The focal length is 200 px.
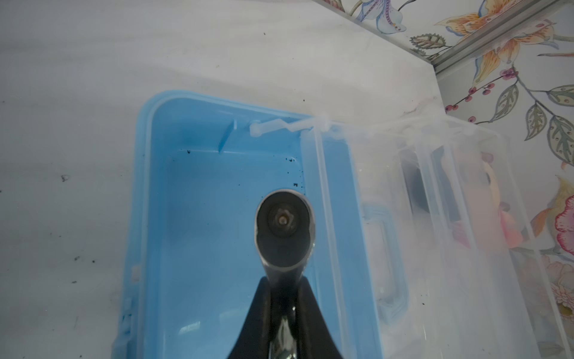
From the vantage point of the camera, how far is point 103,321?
0.134 metres

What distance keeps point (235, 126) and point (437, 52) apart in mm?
616

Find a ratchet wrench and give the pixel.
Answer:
(284,229)

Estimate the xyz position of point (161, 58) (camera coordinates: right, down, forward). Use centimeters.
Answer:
(-11.6, -10.3, 19.1)

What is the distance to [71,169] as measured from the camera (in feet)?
0.470

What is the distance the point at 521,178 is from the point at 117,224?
0.668 m

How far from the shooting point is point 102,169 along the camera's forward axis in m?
0.152

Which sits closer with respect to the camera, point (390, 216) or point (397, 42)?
point (390, 216)

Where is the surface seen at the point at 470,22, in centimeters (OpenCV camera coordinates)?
(40.5, -31.0, 43.7)

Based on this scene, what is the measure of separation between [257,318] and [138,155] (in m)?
0.093

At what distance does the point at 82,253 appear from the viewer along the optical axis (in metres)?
0.137

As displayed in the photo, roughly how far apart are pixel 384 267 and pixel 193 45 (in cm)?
33.3

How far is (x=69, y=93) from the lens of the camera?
152 millimetres

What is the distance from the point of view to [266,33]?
0.259 metres

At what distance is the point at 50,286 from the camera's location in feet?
0.415

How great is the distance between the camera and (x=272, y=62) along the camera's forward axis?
0.833 feet

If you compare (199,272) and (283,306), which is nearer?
(283,306)

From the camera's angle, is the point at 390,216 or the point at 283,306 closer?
the point at 283,306
